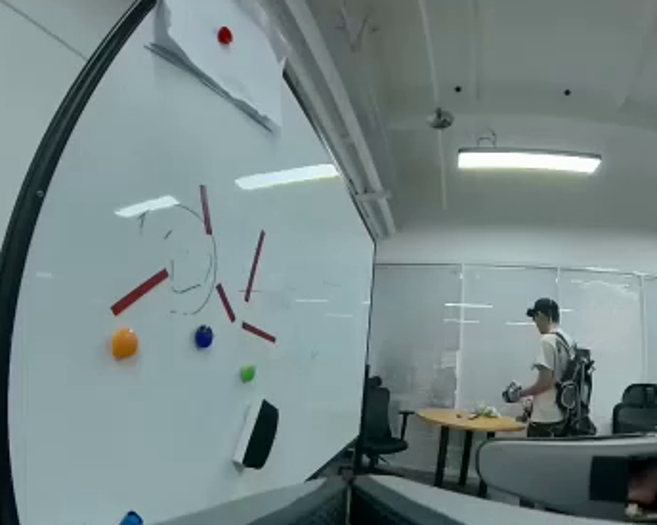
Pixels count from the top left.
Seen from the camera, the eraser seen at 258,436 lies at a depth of 0.40 m.
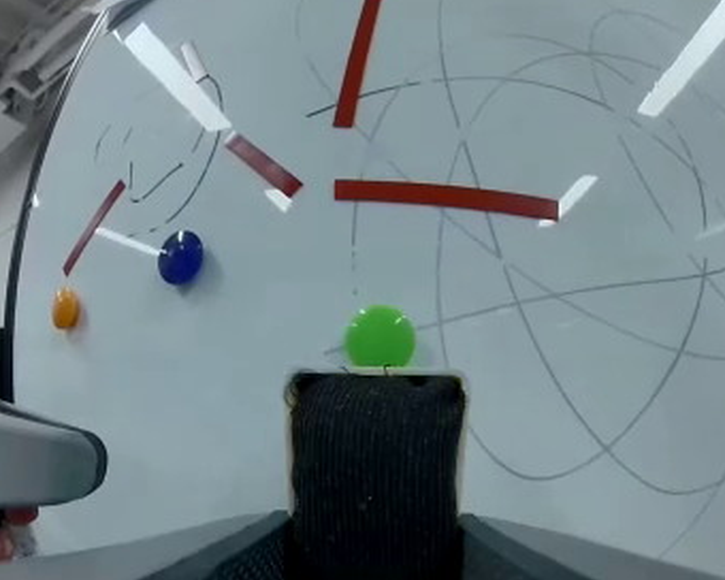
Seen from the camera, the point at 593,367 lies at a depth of 0.12 m.
